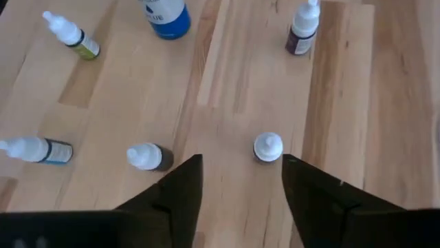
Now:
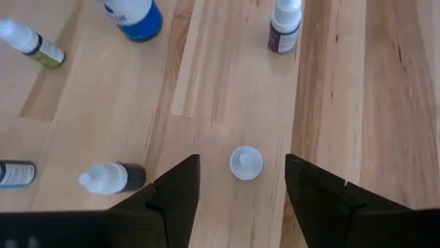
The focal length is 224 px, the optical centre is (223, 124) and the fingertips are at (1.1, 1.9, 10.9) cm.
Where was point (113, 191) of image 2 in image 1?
[150, 168]
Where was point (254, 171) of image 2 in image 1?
[276, 152]
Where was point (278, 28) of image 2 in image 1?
[297, 33]
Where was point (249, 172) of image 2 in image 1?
[272, 153]
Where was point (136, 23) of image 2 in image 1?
[169, 23]
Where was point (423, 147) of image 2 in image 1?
[421, 142]
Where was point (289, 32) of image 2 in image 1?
[306, 36]
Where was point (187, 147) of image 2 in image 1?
[211, 133]
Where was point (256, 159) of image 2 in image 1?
[279, 142]
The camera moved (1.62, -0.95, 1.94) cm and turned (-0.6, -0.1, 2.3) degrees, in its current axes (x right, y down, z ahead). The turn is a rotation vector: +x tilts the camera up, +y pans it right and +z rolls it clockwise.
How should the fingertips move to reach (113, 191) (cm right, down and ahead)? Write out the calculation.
Same point in image 1: (150, 168)
Lens distortion: small
With the camera's turn undone = (150, 168) rotated by (0.6, 0.1, -2.3) degrees = (152, 168)
Shift in x = 152 - 113 = 39 px
Pixels from centre = 152 - 223 = -71 px
Depth = (focal length * move right - pixels from centre * move ahead) / shift = (224 * 1.62 - (-71) * 1.94) / 39 = (362.88 - (-137.74)) / 39 = 500.62 / 39 = 12.8 cm
Right of the camera = (x - centre x) * depth / focal length = (113 - 223) * 12.8 / 224 = -6.3 cm
Down from the camera = (y - centre y) * depth / focal length = (191 - 124) * 12.8 / 224 = 3.8 cm
From the fingertips = (right, down, depth) - fingertips = (-6.3, 3.8, 12.8) - (1.1, 1.9, 10.9) = (-7.4, 1.9, 1.9) cm
Would the fingertips close on that exact spot? no
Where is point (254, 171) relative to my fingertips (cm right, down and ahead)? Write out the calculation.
Same point in image 1: (276, 152)
Lens distortion: small
With the camera's turn undone = (276, 152) rotated by (0.6, 0.1, -2.3) degrees = (277, 147)
Shift in y = 147 - 171 = -24 px
Pixels from centre = 147 - 124 = 23 px
Depth = (focal length * move down - pixels from centre * move ahead) / shift = (224 * (-0.95) - 23 * 1.94) / (-24) = (-212.8 - 44.62) / (-24) = -257.42 / (-24) = 10.7 cm
Right of the camera = (x - centre x) * depth / focal length = (254 - 223) * 10.7 / 224 = 1.5 cm
Down from the camera = (y - centre y) * depth / focal length = (171 - 124) * 10.7 / 224 = 2.2 cm
From the fingertips = (right, down, depth) - fingertips = (1.5, 2.2, 10.7) - (1.1, 1.9, 10.9) = (0.4, 0.3, -0.2) cm
Would the fingertips close on that exact spot? yes
